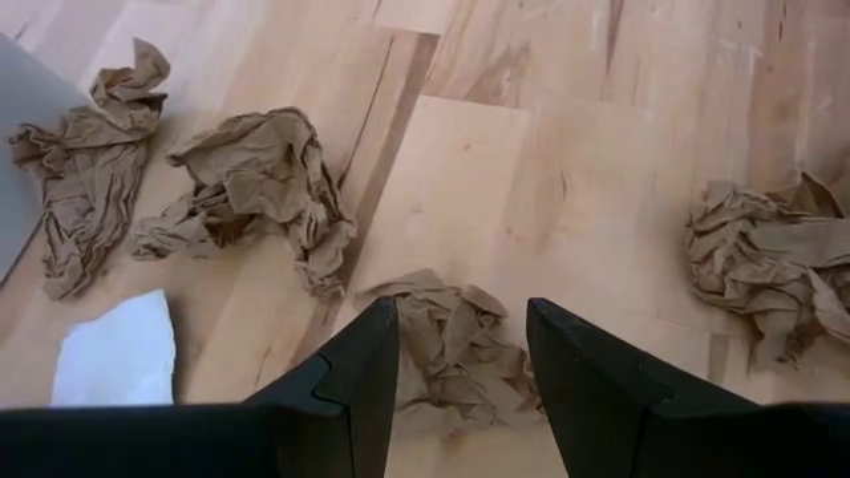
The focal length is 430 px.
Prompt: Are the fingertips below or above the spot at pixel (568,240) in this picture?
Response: below

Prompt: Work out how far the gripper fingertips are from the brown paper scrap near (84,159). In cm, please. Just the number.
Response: 16.9

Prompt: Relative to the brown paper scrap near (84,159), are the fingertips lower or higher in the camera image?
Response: lower

